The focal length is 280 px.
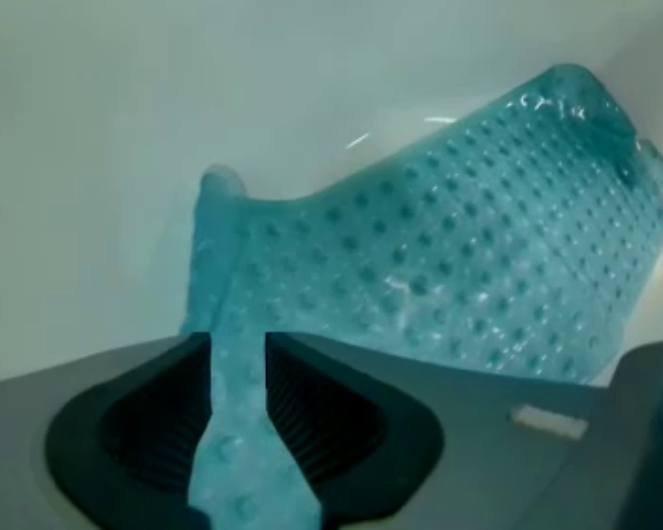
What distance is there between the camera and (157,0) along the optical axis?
0.381 ft

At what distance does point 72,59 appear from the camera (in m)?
0.102

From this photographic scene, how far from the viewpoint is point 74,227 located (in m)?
0.141

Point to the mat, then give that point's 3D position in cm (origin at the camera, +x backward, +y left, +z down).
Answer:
[473,249], at (-37.2, -18.1, -1.4)

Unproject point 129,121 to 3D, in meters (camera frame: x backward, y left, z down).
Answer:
(-0.142, 0.134, -0.095)

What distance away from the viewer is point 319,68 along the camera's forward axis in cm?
24.7

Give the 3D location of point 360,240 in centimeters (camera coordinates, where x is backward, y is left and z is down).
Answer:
(-33.9, -3.4, -2.7)

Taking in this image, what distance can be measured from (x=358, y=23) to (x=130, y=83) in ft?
0.735

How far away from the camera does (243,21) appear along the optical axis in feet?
0.540

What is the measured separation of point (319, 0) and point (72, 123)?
230mm

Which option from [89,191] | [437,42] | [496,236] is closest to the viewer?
[89,191]

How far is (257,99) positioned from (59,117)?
0.175 meters

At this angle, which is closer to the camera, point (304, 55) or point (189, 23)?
point (189, 23)

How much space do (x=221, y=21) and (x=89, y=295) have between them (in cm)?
23.7

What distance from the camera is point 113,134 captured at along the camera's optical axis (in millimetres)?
138

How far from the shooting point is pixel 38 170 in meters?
0.115

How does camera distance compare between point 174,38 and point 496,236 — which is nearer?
point 174,38

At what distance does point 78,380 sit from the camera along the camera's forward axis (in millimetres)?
53
